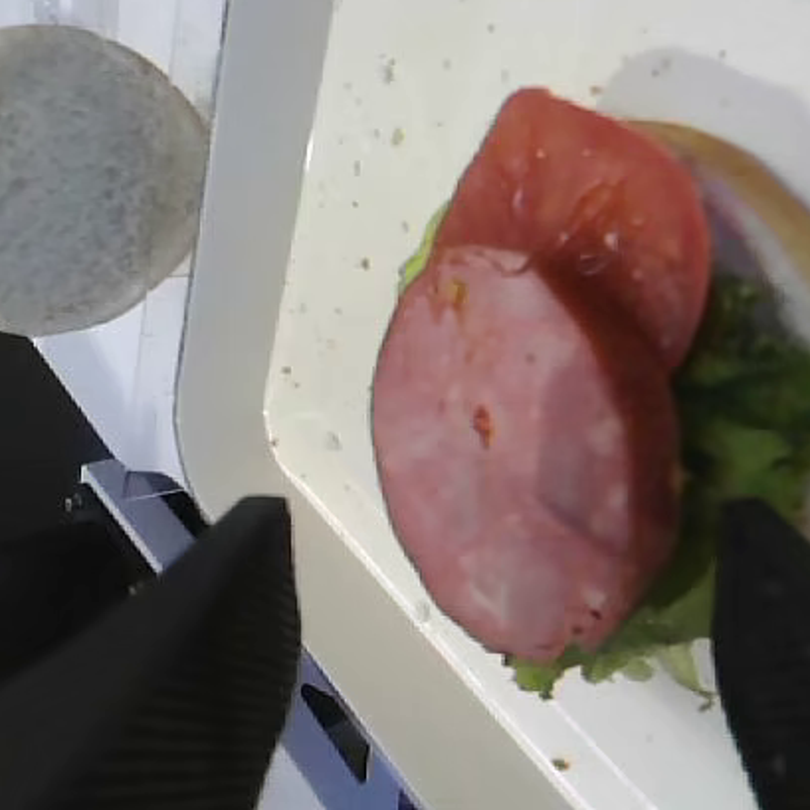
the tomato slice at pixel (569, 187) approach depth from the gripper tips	2.0 inches.
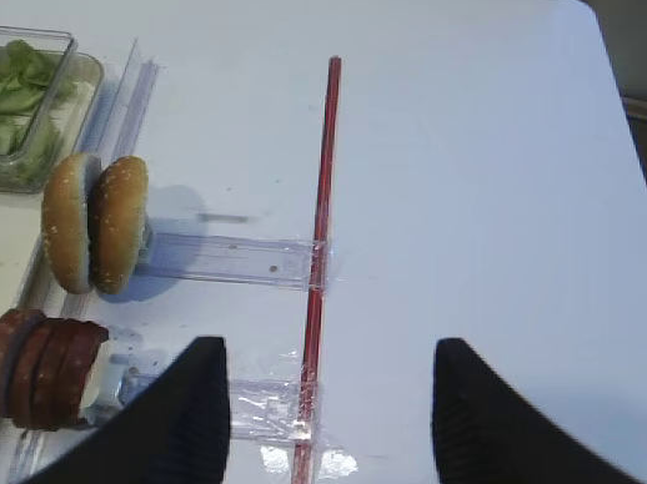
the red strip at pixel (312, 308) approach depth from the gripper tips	11.0 inches.
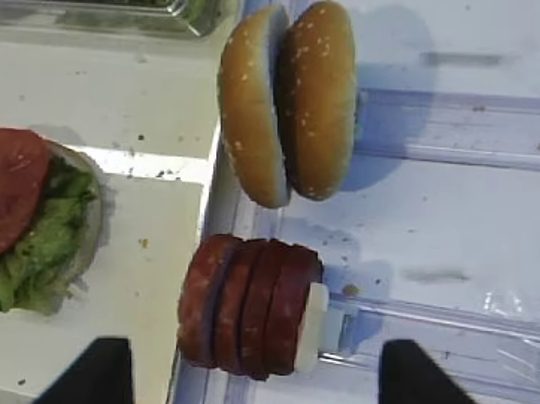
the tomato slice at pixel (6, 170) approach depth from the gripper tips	11.3 inches.
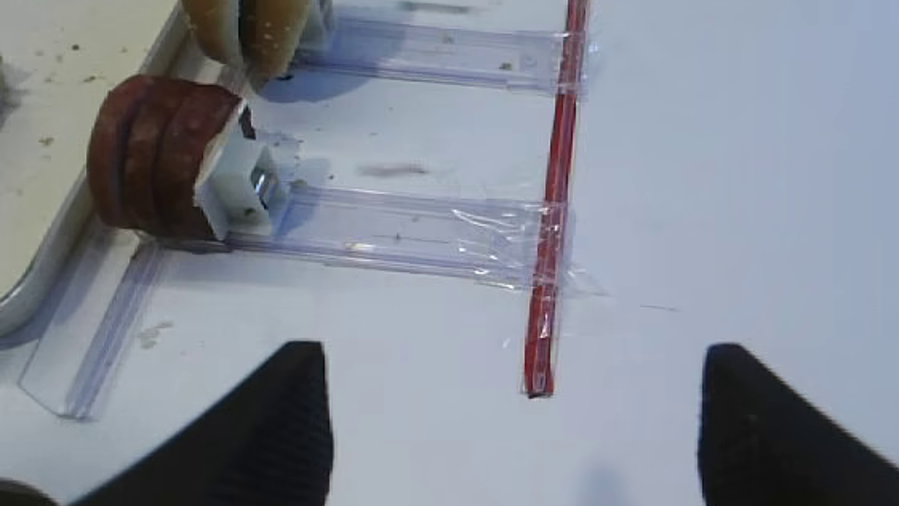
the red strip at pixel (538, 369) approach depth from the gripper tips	6.1 inches.
